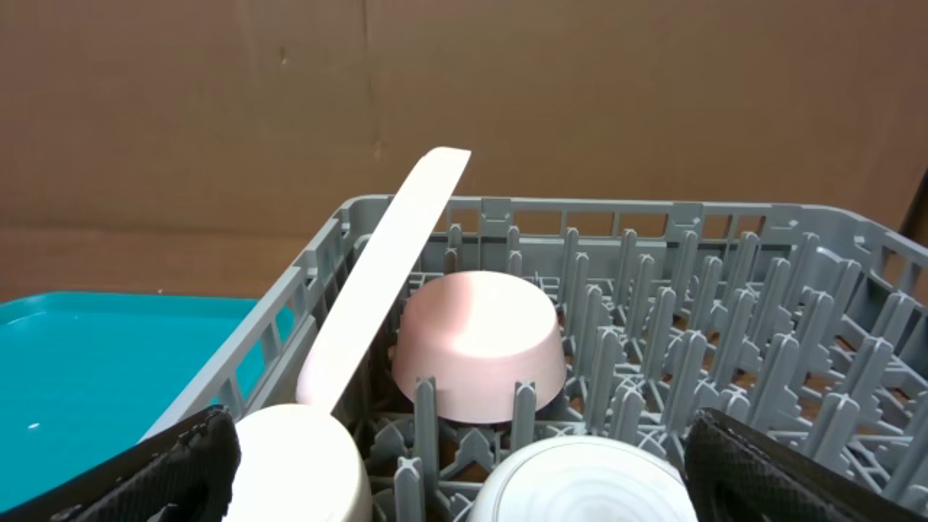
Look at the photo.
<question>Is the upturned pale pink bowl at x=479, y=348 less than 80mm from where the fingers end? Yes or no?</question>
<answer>no</answer>
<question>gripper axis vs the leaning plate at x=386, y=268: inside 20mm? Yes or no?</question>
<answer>no</answer>
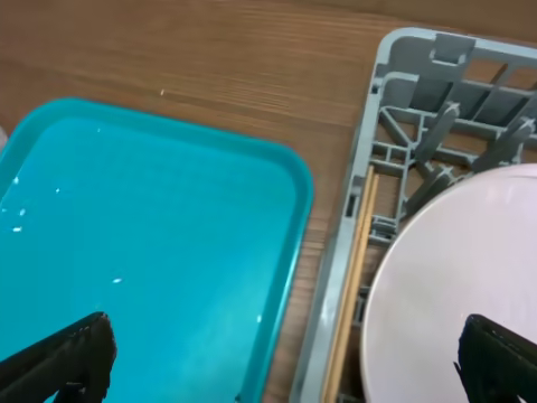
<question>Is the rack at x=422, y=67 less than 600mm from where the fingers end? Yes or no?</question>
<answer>yes</answer>
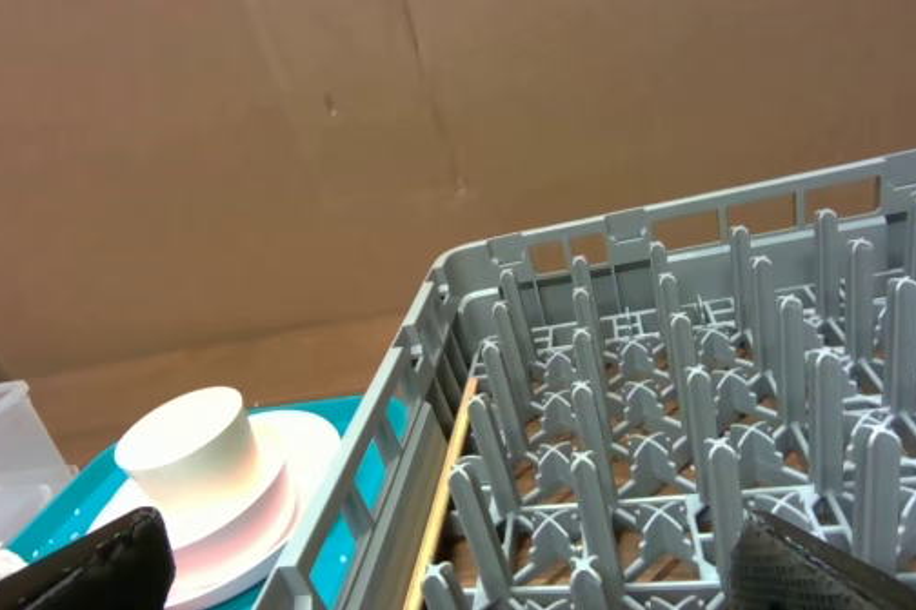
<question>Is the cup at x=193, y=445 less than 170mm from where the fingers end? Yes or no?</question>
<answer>no</answer>
